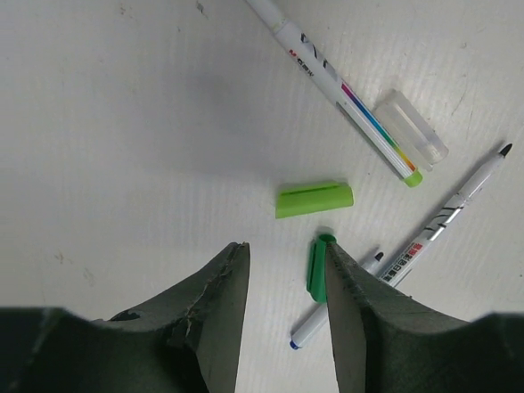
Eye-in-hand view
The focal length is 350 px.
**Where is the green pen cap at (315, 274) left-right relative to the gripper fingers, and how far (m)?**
The off-center distance of the green pen cap at (315, 274) from the gripper centerline is 0.017 m right.

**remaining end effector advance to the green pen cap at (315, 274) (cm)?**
The approach depth from the fingertips to the green pen cap at (315, 274) is about 1.8 cm.

